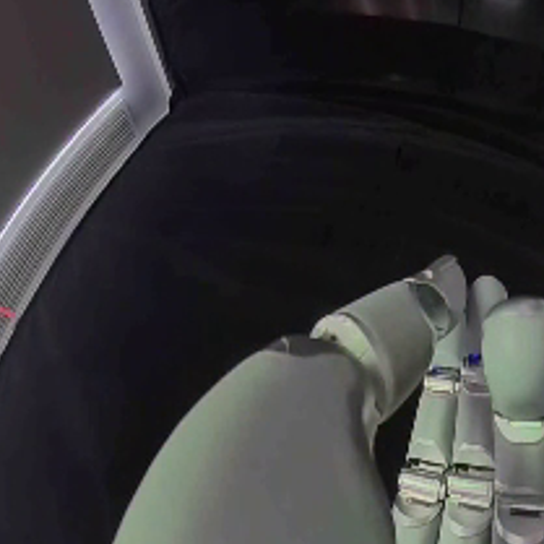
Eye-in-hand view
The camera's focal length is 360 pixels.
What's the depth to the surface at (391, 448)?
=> 56.1 cm.
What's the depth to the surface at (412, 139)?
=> 102.5 cm.
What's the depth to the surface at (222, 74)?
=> 154.5 cm.
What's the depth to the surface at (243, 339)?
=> 82.8 cm.
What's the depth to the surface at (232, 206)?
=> 109.7 cm.
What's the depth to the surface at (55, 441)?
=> 89.6 cm.
